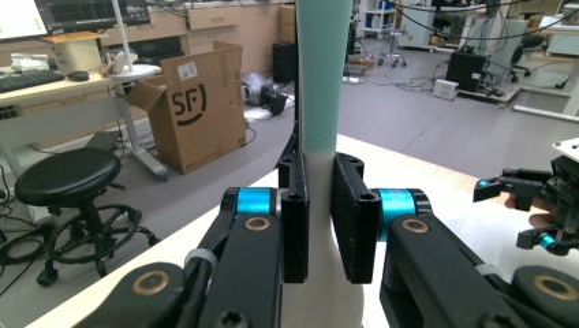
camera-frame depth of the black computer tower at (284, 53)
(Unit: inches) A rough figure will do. The black computer tower at (284, 53) is at a depth of 127 inches.
